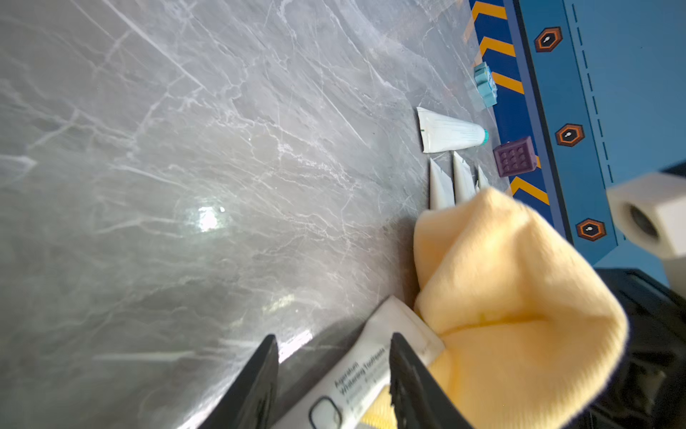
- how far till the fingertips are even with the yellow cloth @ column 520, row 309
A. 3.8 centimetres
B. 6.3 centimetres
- A
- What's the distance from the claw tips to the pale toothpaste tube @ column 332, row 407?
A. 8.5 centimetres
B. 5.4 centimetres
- B
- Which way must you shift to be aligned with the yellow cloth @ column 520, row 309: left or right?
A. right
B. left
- A
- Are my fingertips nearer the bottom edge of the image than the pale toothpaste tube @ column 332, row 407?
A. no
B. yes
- A
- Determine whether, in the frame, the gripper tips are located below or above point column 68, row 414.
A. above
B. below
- A
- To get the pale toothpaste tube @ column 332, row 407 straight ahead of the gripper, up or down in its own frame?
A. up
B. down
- B
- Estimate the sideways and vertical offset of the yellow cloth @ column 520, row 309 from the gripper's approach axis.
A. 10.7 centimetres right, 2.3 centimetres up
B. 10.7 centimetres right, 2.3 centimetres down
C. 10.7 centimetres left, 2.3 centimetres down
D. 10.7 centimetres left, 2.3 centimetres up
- B
